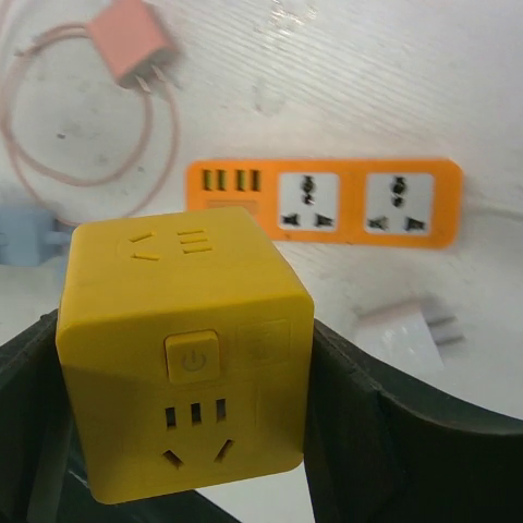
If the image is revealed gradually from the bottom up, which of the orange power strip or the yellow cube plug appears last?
the orange power strip

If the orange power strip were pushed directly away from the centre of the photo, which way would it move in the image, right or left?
right

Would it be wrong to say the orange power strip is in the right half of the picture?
no

